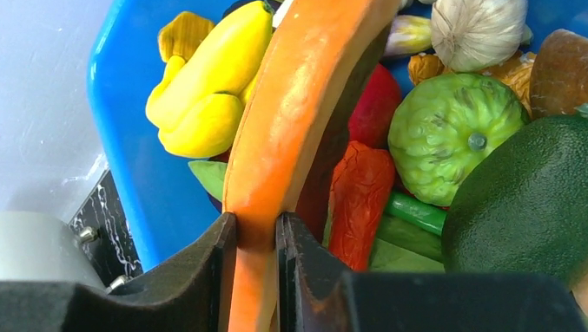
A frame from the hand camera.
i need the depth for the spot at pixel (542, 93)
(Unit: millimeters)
181 mm.
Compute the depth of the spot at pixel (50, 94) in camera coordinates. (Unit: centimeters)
44.2 cm.
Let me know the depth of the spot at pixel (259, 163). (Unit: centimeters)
13.2 cm.
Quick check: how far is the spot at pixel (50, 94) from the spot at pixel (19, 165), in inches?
6.2 in.
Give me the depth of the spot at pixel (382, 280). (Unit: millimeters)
35 mm.
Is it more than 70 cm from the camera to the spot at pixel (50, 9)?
No.
